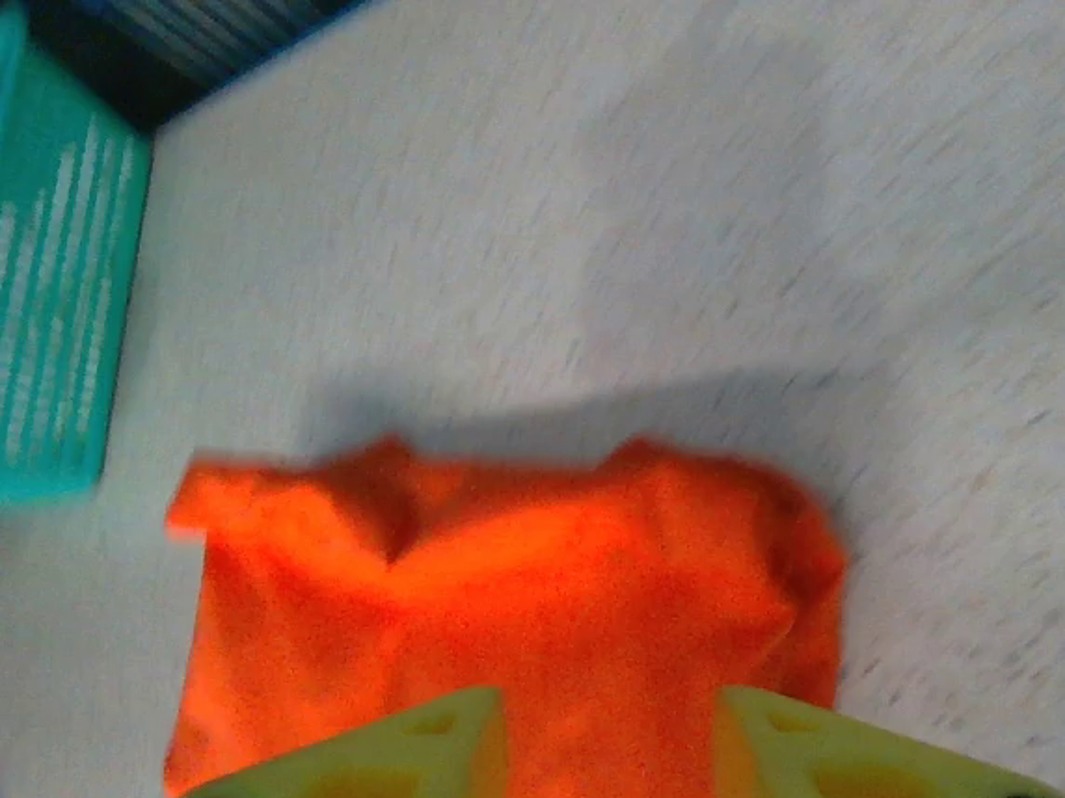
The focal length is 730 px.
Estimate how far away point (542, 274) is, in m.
0.327
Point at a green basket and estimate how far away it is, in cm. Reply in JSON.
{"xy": [71, 159], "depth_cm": 50.0}
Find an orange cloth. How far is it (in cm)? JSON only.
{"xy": [378, 581], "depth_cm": 27.3}
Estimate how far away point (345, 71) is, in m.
0.446
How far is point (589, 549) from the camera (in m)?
0.239
